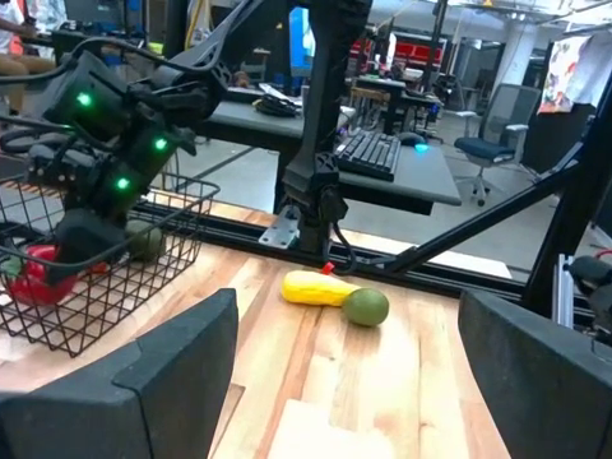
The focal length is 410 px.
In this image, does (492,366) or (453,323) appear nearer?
(492,366)

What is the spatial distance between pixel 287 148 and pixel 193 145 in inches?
20.12

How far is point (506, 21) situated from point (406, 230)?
3.169 m

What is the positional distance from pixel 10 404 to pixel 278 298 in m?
0.542

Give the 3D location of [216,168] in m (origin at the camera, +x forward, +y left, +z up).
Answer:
(3.603, 0.777, 0.524)

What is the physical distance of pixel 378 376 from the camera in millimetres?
459

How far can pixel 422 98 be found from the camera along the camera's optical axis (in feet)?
11.499

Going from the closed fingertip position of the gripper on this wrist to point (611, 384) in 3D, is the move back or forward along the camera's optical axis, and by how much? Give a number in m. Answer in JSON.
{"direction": "back", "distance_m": 0.051}

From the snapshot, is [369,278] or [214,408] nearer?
[214,408]

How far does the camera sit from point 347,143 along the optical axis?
1116 millimetres

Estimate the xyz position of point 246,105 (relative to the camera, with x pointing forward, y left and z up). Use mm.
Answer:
(1167, 166, 349)

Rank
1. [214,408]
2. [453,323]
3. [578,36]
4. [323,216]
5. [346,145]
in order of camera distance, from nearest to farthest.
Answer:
[214,408], [453,323], [323,216], [346,145], [578,36]

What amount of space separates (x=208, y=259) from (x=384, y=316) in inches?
11.30

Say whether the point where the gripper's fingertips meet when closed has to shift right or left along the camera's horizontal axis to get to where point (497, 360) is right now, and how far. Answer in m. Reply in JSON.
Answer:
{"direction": "right", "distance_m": 0.029}

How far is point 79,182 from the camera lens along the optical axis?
427 millimetres

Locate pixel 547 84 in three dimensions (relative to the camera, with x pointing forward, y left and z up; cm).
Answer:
(426.5, -253.7, 151.9)

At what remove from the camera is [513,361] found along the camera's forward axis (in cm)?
8.1

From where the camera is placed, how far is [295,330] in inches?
20.26

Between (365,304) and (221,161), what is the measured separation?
141.28 inches

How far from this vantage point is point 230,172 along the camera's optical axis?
3770 millimetres

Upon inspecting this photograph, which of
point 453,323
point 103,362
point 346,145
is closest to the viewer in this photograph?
point 103,362

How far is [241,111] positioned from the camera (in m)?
1.074

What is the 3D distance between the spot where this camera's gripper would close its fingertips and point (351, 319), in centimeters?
44.0

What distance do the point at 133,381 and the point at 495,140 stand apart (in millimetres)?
4557

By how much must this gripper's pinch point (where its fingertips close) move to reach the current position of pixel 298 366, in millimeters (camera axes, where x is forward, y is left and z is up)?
(349, 20, -132)

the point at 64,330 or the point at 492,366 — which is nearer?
the point at 492,366

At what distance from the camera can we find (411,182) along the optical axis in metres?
0.995
